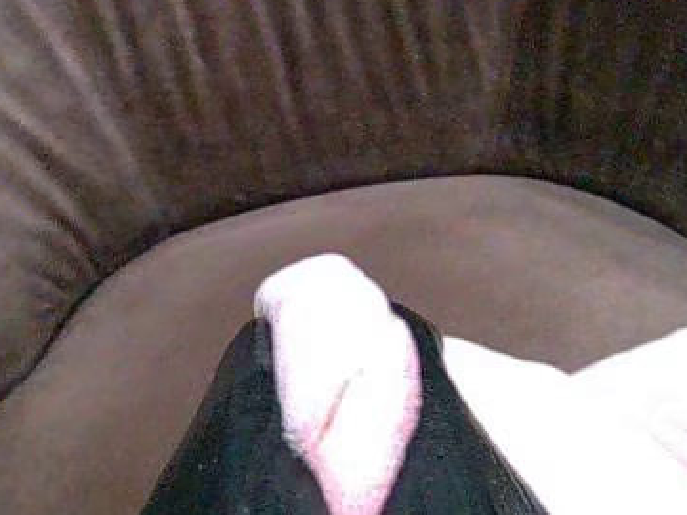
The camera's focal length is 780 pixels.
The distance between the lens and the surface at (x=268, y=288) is 0.087 m.
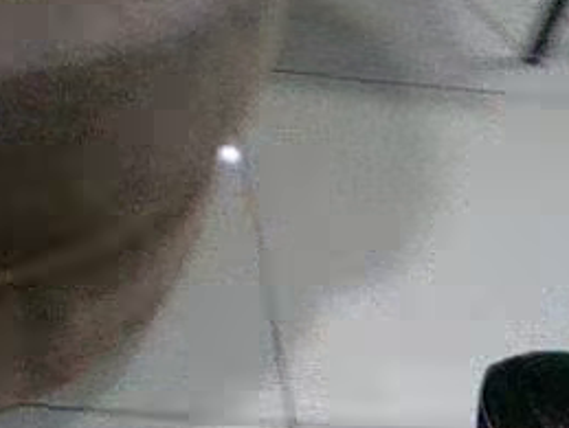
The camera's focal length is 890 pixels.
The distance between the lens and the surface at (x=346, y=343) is 0.831 m.
